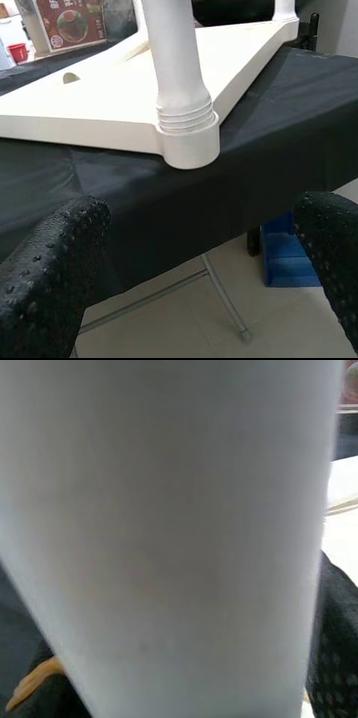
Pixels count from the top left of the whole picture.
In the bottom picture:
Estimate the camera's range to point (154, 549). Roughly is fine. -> ~5 centimetres
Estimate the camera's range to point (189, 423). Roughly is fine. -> ~4 centimetres
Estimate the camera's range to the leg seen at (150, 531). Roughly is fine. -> ~5 centimetres
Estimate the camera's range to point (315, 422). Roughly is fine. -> ~5 centimetres
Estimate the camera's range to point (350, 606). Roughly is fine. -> ~6 centimetres
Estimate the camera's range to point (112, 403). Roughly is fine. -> ~4 centimetres
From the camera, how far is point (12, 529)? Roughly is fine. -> ~6 centimetres
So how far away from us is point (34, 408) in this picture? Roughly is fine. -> ~5 centimetres
